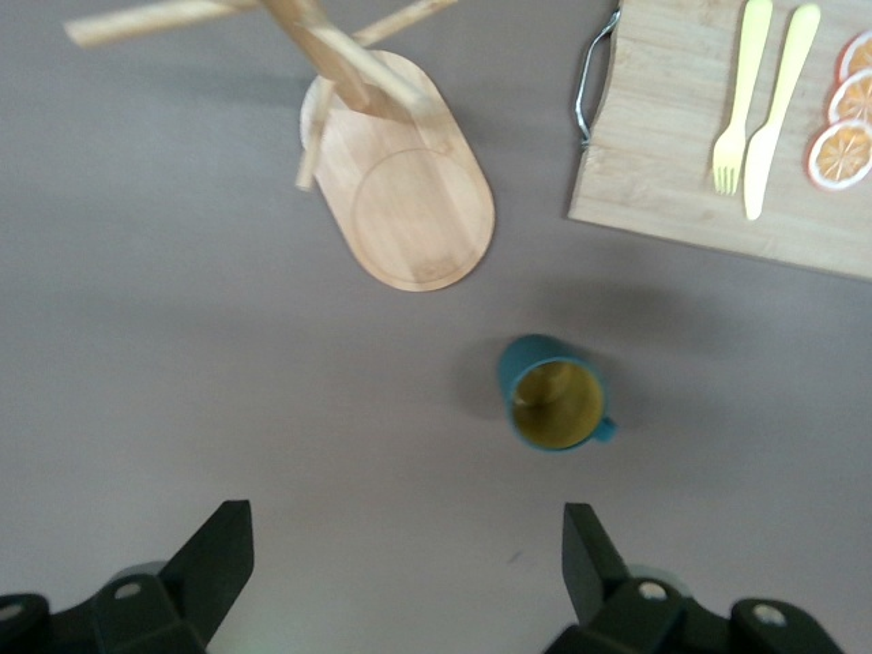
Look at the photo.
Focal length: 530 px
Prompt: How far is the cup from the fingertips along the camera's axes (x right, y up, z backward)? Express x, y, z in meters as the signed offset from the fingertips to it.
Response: 0.123, 0.000, -0.357

